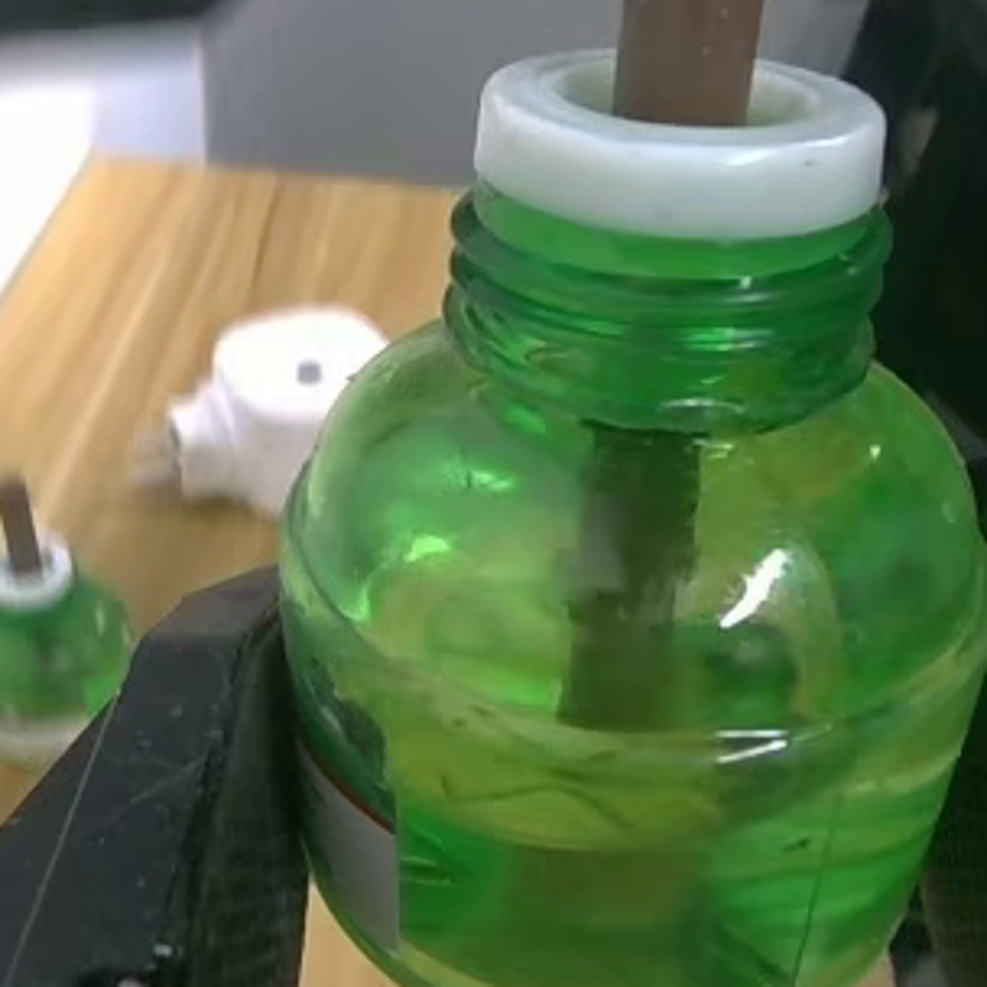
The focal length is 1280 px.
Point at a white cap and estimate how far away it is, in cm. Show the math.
Location: (793, 173)
Edge pixels: (480, 135), (881, 160)
Size in pixels = sqrt((881 - 480)**2 + (160 - 135)**2) = 402 px
Real size ~ 2.0 cm
Distance = focal length * real size / size in pixels = 1280 * 2.0 / 402 = 6.4 cm
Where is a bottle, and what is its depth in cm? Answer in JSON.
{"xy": [641, 602], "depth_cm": 6.6}
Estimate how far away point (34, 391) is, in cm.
46.4
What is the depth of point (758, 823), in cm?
7.0
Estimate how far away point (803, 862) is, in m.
0.072
